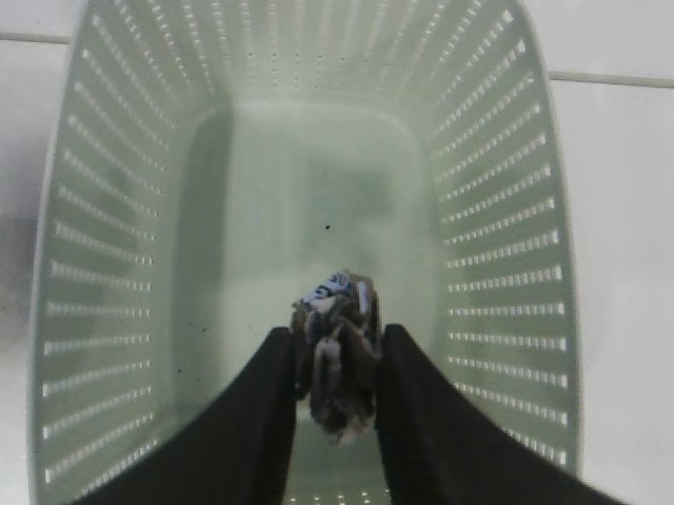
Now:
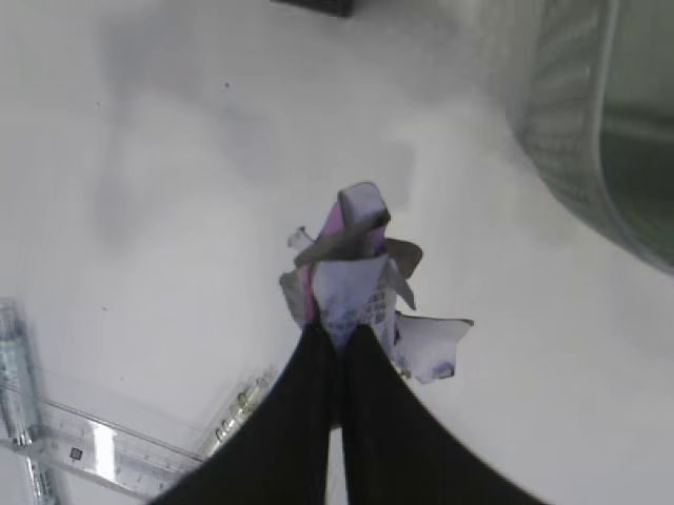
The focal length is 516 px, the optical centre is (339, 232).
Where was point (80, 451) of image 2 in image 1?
out of view
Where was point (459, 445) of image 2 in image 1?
on the gripper
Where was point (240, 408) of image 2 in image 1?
out of view
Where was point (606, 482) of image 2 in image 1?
out of view
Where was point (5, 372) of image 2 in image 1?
out of view
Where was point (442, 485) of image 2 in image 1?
on the gripper
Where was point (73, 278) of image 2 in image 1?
out of view
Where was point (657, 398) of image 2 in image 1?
out of view
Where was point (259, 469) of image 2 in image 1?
on the gripper
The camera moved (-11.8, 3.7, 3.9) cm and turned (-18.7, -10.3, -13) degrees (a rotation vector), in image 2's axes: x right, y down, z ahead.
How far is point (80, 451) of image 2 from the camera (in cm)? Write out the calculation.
Same point in image 1: out of view, so can't triangulate
Estimated depth ≈ 24.2 cm
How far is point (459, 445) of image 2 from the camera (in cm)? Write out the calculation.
Same point in image 1: it moves with the camera, so can't triangulate
Estimated depth ≈ 7.3 cm
